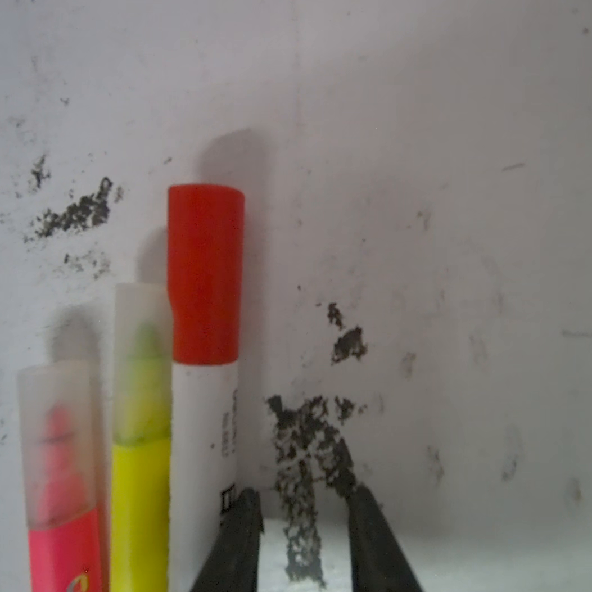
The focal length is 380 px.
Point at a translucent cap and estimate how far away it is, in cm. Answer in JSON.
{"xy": [53, 386], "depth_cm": 9.8}
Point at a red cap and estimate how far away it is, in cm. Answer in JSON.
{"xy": [213, 243], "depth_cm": 8.5}
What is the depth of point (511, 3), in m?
0.091
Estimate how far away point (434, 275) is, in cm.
9.4
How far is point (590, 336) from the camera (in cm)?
9.1
